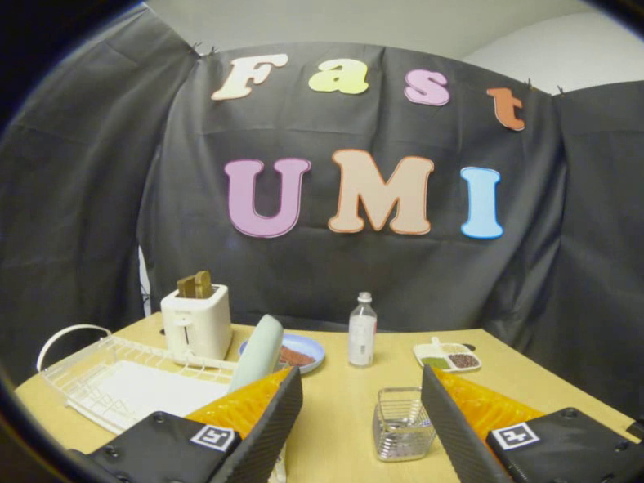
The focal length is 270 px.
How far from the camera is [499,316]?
866 mm

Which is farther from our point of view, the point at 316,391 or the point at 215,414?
the point at 316,391

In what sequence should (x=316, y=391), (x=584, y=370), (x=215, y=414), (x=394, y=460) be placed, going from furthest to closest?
1. (x=584, y=370)
2. (x=316, y=391)
3. (x=394, y=460)
4. (x=215, y=414)

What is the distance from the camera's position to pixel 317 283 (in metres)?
0.94

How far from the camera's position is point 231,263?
936 mm

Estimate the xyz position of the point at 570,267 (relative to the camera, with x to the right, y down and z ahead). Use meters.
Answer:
(1.009, 0.095, 0.745)

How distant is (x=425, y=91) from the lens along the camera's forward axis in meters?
0.89

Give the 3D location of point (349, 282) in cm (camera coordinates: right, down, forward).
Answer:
(9.5, 16.5, 93.2)

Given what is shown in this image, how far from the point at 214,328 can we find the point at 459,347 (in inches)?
24.70

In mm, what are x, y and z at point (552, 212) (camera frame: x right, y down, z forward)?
(964, -179, 822)

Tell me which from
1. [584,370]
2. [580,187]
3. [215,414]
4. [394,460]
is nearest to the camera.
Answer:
[215,414]

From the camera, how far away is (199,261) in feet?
3.03

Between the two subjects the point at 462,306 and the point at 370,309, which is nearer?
the point at 370,309

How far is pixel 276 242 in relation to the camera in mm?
942

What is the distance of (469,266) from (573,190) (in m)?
0.66

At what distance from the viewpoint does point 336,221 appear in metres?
0.93

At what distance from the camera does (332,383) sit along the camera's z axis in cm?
47.0

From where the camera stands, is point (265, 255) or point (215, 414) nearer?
point (215, 414)

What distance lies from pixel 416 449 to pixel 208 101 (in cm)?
135.9

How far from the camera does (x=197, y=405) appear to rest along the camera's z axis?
0.33 metres

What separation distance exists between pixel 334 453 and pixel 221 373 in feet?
1.01

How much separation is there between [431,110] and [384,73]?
0.950 feet

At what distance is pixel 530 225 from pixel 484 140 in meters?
0.45
